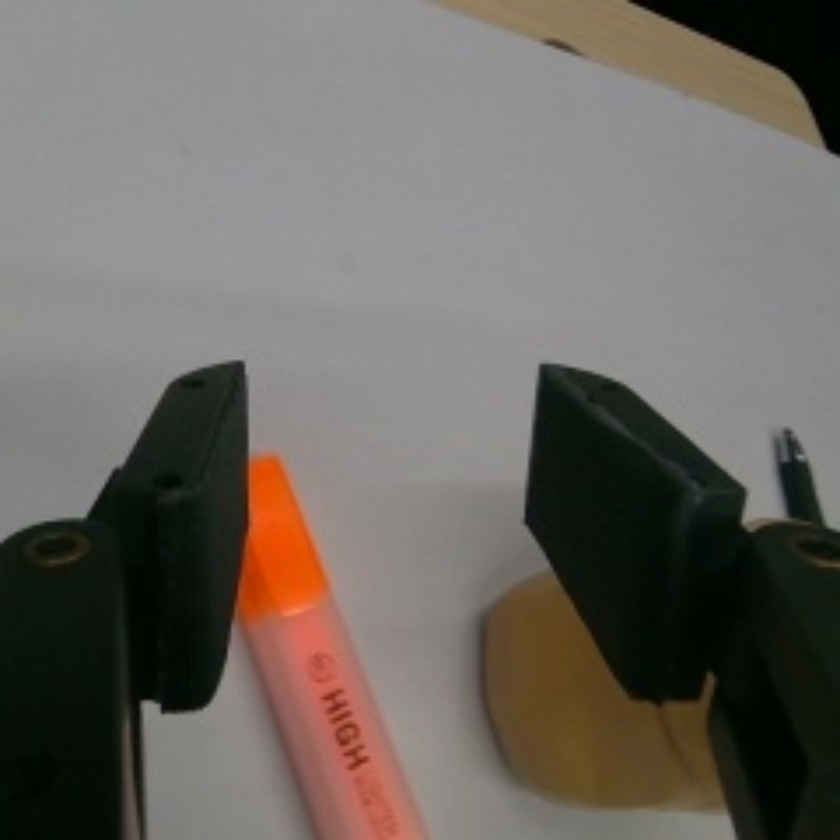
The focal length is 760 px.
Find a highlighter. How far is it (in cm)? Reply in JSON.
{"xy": [337, 743], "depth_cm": 18.5}
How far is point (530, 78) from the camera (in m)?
0.349
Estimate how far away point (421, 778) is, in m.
0.207
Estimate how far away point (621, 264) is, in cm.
33.1
